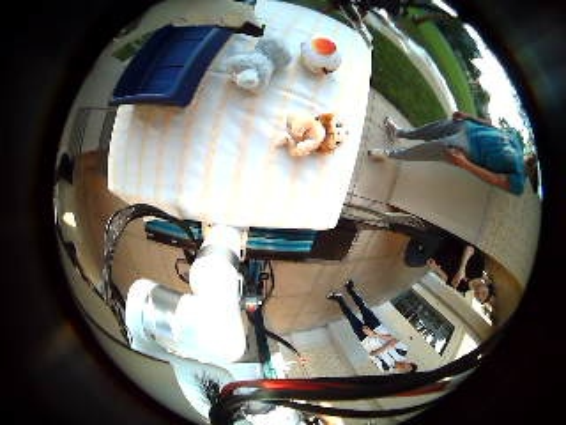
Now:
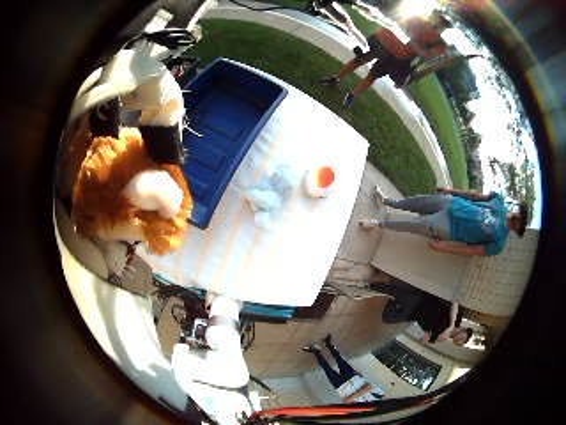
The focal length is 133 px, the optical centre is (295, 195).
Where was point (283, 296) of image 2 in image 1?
[296, 211]
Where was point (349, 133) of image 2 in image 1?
[346, 29]
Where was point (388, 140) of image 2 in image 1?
[395, 73]
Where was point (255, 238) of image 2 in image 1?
[245, 125]
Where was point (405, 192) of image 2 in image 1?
[419, 125]
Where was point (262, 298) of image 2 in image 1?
[268, 216]
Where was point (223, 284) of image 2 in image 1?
[213, 199]
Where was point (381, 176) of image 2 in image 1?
[392, 107]
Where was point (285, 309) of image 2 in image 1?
[302, 238]
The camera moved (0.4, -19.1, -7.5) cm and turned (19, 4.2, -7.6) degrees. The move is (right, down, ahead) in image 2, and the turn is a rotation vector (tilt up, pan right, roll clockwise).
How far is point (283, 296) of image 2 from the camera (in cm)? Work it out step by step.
Match in image 1: (296, 211)
Lens distortion: too large to triangulate
Depth by eye ≈ 37.9 cm
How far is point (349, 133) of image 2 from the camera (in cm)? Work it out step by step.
Match in image 1: (346, 29)
Lens distortion: too large to triangulate
Depth by eye ≈ 47.5 cm
